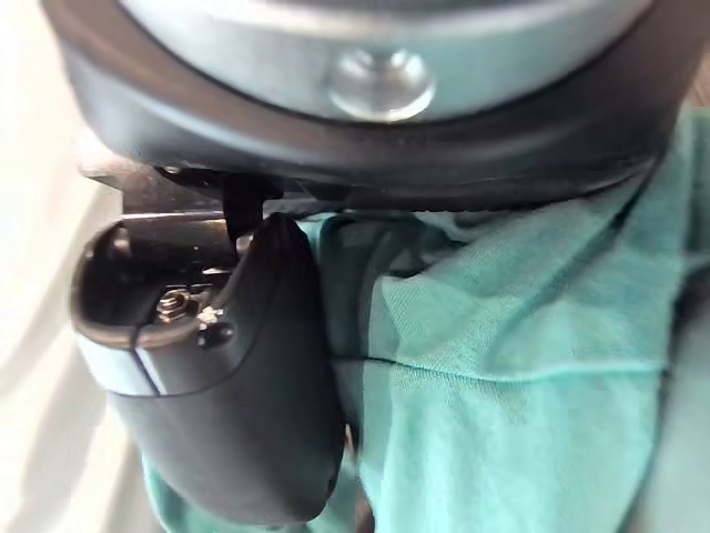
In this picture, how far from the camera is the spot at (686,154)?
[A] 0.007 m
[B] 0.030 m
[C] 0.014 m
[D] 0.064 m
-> [D]
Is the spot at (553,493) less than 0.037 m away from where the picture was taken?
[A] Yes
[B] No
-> [B]
